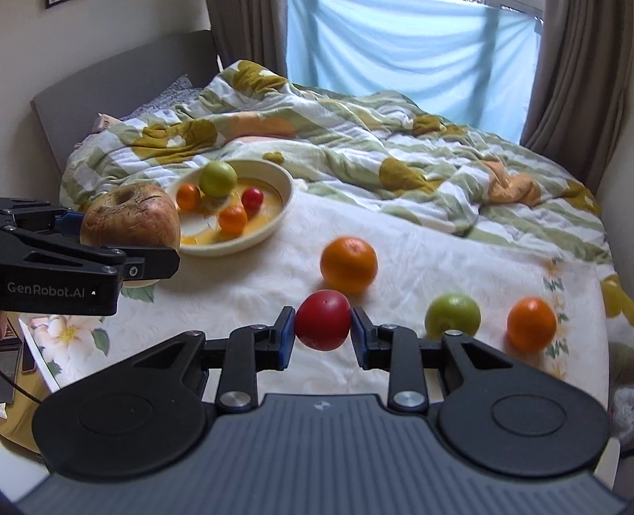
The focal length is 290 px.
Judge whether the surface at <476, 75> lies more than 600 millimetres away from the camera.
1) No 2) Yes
2

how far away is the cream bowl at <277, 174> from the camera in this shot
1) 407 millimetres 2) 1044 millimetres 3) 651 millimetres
1

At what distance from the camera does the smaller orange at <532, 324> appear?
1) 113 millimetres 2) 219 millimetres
2

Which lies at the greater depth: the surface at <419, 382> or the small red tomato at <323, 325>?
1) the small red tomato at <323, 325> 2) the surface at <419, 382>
1

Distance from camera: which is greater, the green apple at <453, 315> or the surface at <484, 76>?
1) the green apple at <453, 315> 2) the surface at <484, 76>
2

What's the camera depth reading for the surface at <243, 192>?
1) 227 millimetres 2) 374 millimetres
2

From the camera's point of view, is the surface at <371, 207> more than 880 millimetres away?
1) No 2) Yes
1

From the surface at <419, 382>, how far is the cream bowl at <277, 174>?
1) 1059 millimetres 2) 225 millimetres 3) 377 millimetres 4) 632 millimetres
3

